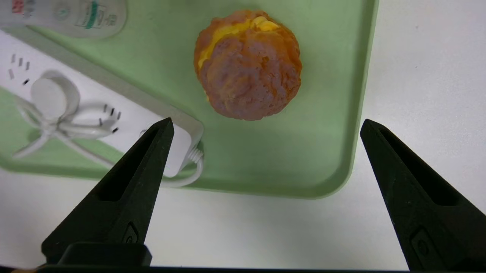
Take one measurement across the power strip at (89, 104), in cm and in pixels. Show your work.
Real size ≈ 5.0 cm
Endpoints: (79, 123), (107, 71)
Size in pixels = √((107 − 79)² + (123 − 71)²) = 59 px
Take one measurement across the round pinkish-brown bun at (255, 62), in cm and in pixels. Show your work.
Real size ≈ 6.8 cm
Endpoints: (199, 81), (299, 48)
Size in pixels = √((299 − 199)² + (81 − 48)²) = 105 px
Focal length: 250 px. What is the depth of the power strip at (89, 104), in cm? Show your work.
Distance = focal length × real size ÷ size in pixels = 250 × 5.0 ÷ 59 = 21.2 cm
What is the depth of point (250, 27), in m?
0.152
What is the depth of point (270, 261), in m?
0.264
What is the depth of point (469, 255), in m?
0.062
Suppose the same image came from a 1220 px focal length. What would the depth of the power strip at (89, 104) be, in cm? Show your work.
Distance = focal length × real size ÷ size in pixels = 1220 × 5.0 ÷ 59 = 103.4 cm
